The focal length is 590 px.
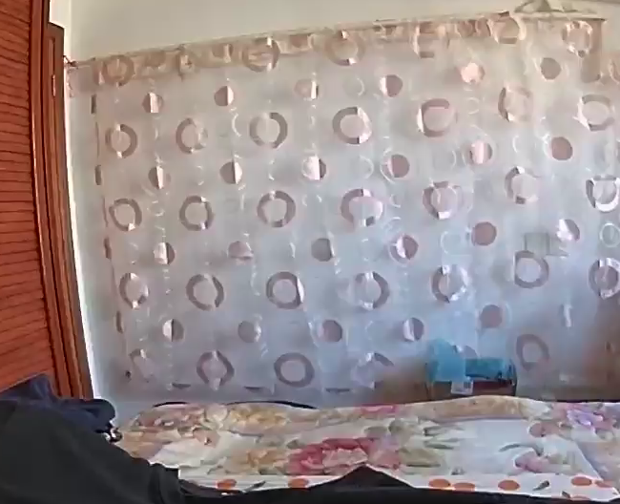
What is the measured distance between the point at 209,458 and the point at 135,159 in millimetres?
1532

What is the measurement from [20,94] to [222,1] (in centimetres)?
117.6

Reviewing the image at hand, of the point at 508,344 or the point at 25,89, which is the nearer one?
the point at 25,89

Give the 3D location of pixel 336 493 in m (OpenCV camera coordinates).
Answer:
(0.024, 0.220, 0.516)

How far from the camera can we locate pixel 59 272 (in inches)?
62.11

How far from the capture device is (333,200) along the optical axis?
7.499ft

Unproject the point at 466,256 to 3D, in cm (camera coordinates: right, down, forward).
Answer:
(57.5, 0.1, 218.3)

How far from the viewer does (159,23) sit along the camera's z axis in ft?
8.010

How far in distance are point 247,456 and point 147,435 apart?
31.0 cm

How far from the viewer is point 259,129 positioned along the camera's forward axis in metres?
2.336

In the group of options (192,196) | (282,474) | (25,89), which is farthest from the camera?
(192,196)

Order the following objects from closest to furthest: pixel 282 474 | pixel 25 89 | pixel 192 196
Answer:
1. pixel 282 474
2. pixel 25 89
3. pixel 192 196

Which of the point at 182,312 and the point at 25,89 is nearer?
the point at 25,89

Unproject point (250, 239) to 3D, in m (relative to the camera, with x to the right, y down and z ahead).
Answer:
(-0.231, -0.054, 2.358)

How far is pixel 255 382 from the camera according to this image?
2.378 m

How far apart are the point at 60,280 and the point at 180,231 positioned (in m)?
0.867

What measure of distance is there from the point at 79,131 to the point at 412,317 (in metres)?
1.631

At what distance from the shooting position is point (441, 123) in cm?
218.7

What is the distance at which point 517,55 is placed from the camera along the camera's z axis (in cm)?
210.8

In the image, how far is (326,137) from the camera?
7.488 ft

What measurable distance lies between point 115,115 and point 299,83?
789 mm

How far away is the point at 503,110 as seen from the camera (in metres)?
2.127

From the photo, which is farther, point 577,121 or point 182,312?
point 182,312
